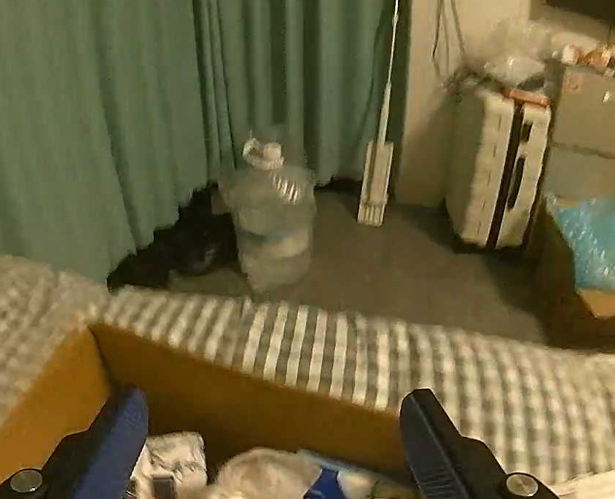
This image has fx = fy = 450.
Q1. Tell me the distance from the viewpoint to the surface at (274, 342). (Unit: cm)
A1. Roughly 37.1 cm.

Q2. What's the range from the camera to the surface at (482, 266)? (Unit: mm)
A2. The camera is 1629 mm from the surface at (482, 266).

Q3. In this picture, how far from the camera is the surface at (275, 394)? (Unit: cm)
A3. It's roughly 21.3 cm from the lens.

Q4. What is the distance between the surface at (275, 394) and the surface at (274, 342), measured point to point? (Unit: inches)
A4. About 6.2 in apart.

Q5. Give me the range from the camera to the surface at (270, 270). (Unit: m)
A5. Somewhere near 1.506 m.

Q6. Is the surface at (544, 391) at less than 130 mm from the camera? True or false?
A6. false

